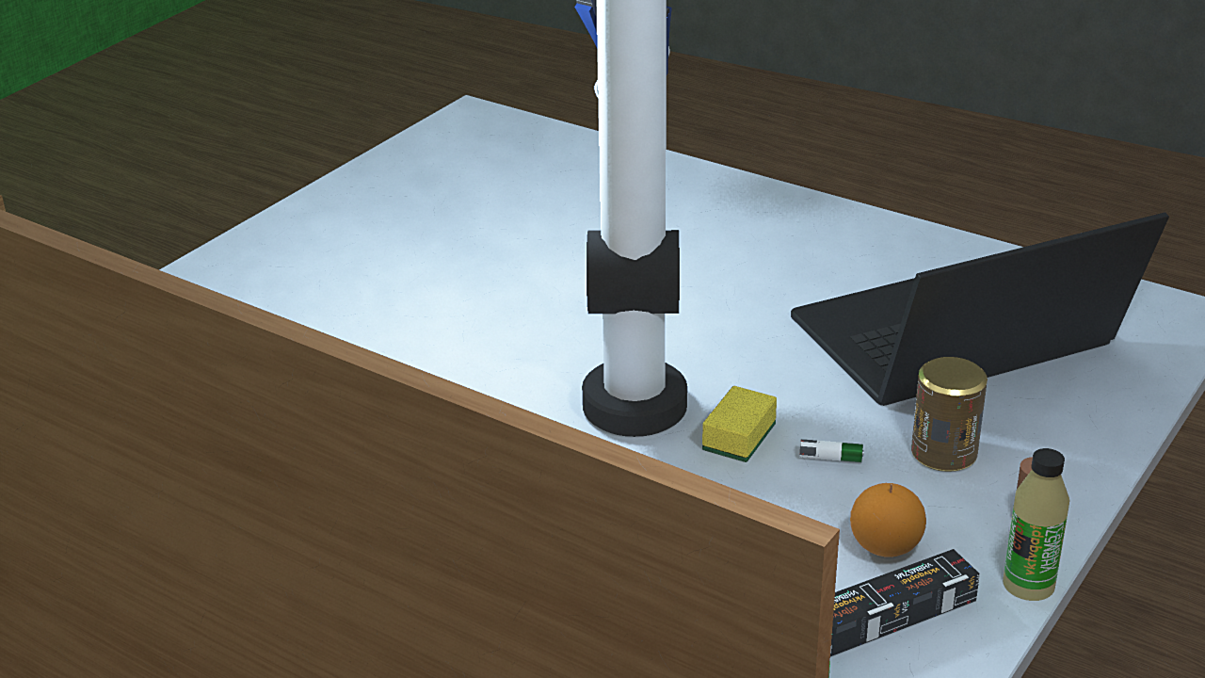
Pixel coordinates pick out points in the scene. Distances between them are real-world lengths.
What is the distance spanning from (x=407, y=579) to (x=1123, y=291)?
1.088 meters

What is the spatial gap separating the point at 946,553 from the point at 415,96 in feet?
11.281

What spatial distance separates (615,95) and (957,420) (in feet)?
1.682

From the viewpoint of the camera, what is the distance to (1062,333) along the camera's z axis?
1.988 metres

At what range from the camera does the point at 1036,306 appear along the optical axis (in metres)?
1.922

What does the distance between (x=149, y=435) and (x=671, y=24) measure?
387.9cm

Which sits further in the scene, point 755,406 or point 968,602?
point 755,406

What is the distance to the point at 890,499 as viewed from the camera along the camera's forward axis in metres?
1.682

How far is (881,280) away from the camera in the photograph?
2.193m

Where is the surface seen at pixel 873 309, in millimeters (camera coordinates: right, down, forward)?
(347, -38, 2108)

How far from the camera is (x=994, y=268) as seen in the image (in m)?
1.833

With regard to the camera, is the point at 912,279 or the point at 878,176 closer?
the point at 912,279

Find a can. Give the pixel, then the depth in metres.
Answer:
[948,413], 1.790 metres

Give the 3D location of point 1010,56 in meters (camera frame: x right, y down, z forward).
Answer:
(1.129, -0.780, 4.551)

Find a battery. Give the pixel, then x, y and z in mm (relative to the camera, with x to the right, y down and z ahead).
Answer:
(831,450), at (257, 125, 1845)

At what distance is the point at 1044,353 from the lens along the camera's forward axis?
2.004 meters

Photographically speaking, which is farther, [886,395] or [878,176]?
[878,176]

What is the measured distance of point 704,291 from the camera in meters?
2.177

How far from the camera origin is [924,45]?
4663mm
